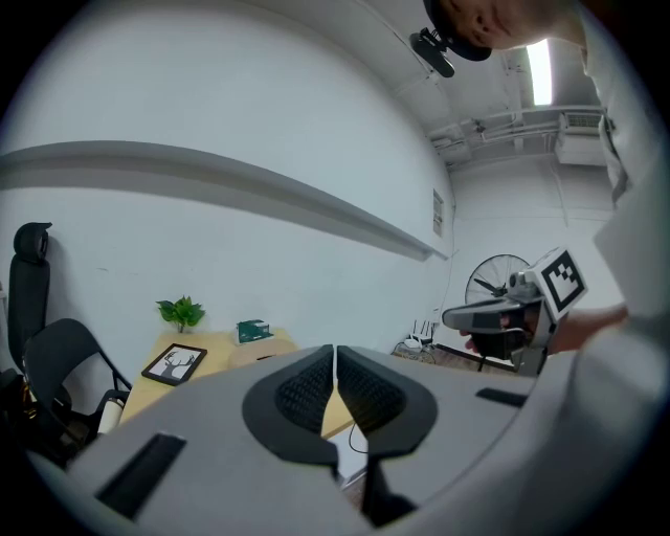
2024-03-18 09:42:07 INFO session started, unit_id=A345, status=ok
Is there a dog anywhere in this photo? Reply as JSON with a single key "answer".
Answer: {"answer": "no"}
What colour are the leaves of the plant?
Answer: Green
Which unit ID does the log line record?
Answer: A345
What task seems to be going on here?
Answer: Someone seems to be using hand-held grippers near a table with a few items on it.
Is the box at <260, 352> at less than 200 millimeters from the camera? Reply YES or NO.
Answer: NO
